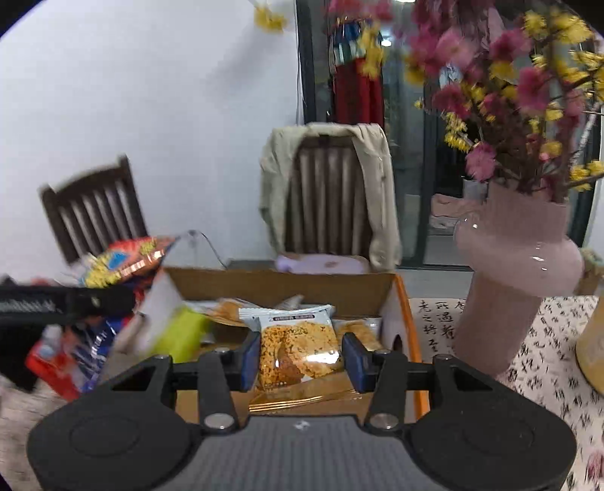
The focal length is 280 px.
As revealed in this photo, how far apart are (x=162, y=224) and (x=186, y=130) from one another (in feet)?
1.801

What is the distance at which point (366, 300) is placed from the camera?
1.139 feet

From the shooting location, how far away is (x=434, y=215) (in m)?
2.640

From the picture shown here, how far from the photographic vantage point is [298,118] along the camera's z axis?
1.434 m

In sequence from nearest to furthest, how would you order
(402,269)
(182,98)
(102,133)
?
(102,133) → (182,98) → (402,269)

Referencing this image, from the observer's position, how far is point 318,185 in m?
1.068

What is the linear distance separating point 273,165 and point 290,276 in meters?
0.805

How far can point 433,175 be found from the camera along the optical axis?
1.553 m

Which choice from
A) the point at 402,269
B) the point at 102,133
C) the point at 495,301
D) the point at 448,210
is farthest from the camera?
the point at 448,210

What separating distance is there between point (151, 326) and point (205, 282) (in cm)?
9.9

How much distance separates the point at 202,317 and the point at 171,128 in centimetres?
123.5

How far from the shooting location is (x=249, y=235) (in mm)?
1769

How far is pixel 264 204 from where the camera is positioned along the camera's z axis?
116.2 cm

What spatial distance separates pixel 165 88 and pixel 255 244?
3.630ft

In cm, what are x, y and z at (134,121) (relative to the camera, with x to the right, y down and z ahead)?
(-70.5, -63.0, 88.4)

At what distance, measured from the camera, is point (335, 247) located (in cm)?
115.6

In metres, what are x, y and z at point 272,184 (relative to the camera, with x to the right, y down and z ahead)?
(-0.124, -0.347, 1.073)

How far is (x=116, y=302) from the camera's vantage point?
0.136 metres

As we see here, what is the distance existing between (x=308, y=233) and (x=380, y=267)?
32.8 cm

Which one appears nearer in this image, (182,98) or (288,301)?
(288,301)

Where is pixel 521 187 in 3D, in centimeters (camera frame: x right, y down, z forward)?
(19.3, -7.6, 18.6)

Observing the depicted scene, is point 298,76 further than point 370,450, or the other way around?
point 298,76

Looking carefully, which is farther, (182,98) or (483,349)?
(182,98)
